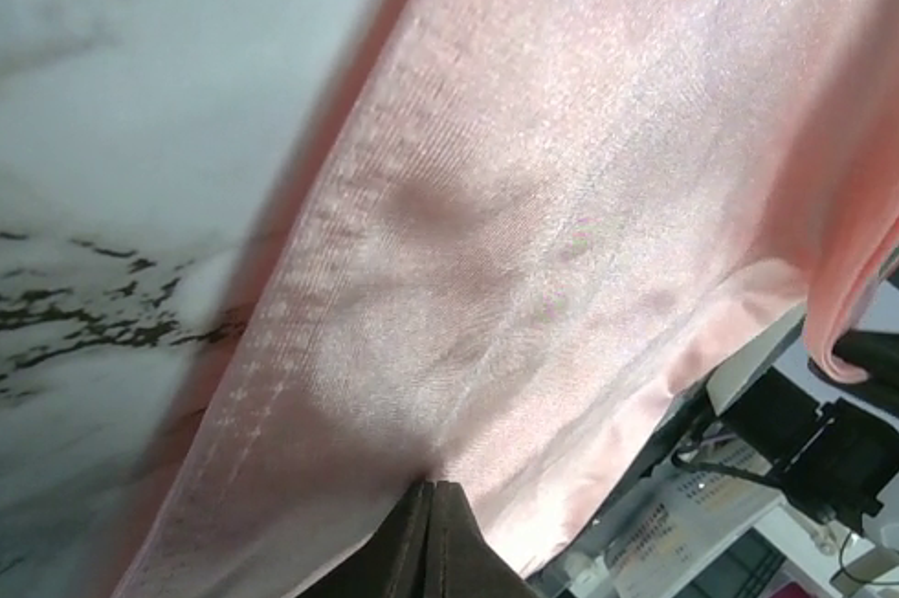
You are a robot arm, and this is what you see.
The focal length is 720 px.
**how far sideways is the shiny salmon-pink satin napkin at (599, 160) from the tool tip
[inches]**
Right 1.0 inches

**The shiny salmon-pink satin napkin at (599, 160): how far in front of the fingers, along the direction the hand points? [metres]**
0.010 metres

